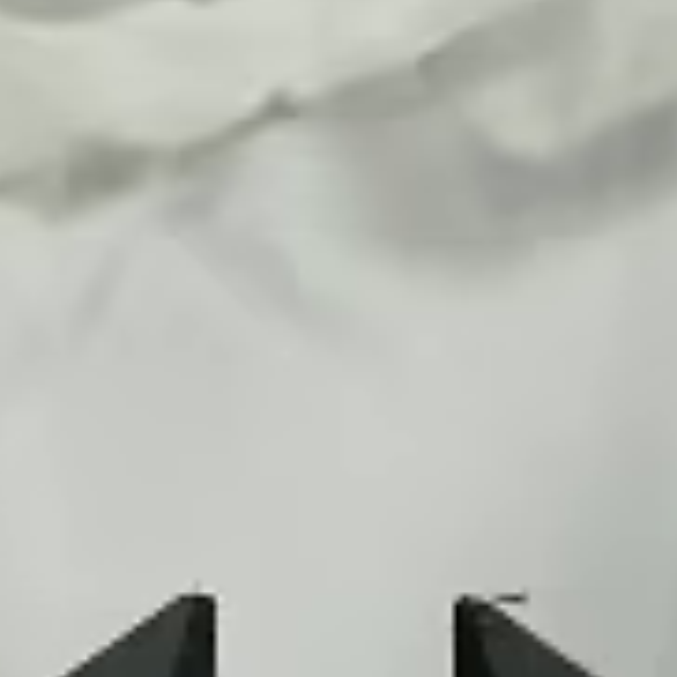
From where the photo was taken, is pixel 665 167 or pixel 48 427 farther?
pixel 665 167

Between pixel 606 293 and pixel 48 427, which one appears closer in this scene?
pixel 48 427

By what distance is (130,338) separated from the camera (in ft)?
1.062

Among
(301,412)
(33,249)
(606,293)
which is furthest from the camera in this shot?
(606,293)

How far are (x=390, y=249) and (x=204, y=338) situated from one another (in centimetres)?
5.8

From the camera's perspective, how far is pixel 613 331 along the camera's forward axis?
1.531 feet

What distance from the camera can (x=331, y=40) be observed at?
1.147 feet

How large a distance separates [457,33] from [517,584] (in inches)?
5.86

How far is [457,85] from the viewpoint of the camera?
1.269ft

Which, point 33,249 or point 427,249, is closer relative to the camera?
point 33,249

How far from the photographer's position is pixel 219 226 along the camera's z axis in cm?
33.6

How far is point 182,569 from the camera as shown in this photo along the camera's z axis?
0.349 metres

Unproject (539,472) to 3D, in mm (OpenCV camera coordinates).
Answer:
(51, 34, 452)

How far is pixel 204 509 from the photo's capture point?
35.1 centimetres

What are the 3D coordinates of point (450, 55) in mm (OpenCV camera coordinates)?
(24, -60, 383)

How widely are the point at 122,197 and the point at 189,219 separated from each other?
1.8 cm

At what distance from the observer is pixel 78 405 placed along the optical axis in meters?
0.317

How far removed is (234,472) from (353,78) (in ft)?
0.269

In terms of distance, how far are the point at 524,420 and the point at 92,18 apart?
18.1 cm

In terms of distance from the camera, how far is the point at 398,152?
0.375 meters

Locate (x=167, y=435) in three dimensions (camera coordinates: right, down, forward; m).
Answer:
(-0.032, 0.018, 0.337)

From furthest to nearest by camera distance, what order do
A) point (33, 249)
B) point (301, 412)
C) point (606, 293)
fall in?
point (606, 293), point (301, 412), point (33, 249)

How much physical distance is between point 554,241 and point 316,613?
0.111m
